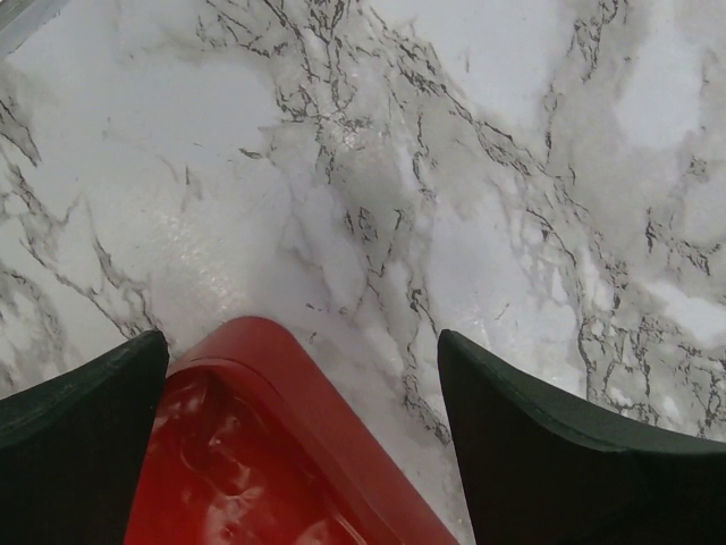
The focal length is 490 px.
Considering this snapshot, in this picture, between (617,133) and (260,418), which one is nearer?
(260,418)

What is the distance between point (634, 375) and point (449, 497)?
0.305ft

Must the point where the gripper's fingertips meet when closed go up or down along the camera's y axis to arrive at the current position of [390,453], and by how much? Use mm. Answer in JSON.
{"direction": "down", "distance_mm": 58}

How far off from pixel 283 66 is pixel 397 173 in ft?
0.20

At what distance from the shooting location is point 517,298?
20.4 centimetres

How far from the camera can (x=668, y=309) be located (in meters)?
0.20

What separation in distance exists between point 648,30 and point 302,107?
0.429ft

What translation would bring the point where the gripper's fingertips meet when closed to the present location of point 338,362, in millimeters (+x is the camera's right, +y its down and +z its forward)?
(8, 17, 59)

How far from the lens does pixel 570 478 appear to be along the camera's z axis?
0.242 ft

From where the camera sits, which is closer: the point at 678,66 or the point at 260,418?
the point at 260,418

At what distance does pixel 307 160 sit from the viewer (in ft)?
0.64

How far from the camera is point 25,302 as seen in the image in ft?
0.67

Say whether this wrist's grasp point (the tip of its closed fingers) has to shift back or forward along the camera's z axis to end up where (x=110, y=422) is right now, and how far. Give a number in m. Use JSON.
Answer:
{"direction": "back", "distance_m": 0.045}

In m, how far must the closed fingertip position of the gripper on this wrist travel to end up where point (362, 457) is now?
0.07

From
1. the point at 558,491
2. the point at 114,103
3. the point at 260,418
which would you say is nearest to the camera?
the point at 558,491

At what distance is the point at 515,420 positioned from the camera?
0.09m

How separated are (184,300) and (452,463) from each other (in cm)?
13.5

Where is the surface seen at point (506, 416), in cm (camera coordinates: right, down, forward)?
(2.8, 2.8, 9.7)

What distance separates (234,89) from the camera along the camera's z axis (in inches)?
7.49

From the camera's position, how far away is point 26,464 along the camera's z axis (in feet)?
0.24

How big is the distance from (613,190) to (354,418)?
0.14m

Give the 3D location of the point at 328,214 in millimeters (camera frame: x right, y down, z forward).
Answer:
(-14, -23, 198)

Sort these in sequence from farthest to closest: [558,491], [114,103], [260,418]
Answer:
[114,103] > [260,418] > [558,491]

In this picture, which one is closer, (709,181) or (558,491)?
(558,491)

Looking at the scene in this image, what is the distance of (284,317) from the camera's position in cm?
20.4

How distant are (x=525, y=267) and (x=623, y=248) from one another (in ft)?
0.12

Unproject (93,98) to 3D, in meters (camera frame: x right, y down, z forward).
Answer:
(-0.109, -0.070, 0.190)
